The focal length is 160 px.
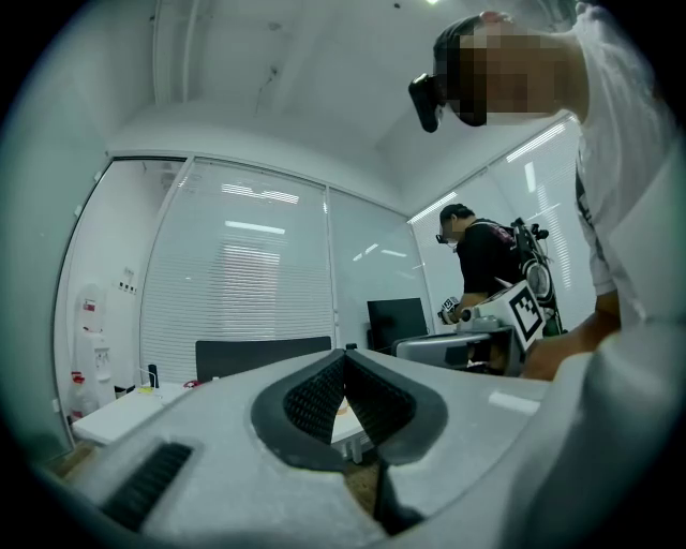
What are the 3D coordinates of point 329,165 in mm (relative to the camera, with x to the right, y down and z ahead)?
(-149, -1193, 1615)

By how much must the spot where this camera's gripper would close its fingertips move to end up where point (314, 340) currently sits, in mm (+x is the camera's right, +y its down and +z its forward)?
(-188, 383, 868)

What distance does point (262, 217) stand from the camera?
1.09 metres

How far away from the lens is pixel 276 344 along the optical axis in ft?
2.81

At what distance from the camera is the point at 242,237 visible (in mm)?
975

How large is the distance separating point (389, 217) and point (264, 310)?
1689 millimetres

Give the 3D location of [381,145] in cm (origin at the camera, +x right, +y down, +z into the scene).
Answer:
(64.7, -215.9, 229.7)

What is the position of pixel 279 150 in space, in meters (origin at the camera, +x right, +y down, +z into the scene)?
(-0.630, -1.206, 1.320)

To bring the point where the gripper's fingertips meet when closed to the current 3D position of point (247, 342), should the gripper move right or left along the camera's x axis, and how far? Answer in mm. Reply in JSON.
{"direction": "left", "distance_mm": 542}

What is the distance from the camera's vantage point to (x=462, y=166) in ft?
4.68

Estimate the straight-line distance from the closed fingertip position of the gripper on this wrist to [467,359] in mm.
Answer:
127

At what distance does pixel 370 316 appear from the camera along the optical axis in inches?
43.65

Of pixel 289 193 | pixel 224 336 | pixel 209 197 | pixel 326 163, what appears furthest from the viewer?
pixel 326 163

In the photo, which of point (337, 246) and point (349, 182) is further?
point (349, 182)

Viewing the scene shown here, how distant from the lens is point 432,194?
1.77 metres

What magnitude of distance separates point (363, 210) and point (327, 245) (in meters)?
0.67

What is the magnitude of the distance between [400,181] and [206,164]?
2398mm

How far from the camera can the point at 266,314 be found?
91.5cm

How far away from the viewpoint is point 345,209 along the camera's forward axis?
1.54 m

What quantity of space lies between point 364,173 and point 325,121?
1.00 m

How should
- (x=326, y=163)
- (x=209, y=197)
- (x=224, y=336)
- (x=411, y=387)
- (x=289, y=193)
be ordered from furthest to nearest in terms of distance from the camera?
(x=326, y=163), (x=289, y=193), (x=209, y=197), (x=224, y=336), (x=411, y=387)

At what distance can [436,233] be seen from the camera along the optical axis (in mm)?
1761

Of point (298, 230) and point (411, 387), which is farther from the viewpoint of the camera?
point (298, 230)

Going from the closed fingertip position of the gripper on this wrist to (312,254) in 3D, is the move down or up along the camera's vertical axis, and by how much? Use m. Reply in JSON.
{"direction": "up", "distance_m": 0.186}

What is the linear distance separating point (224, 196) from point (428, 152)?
244.5cm

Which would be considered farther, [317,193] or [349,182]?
[349,182]

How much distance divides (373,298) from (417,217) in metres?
1.36
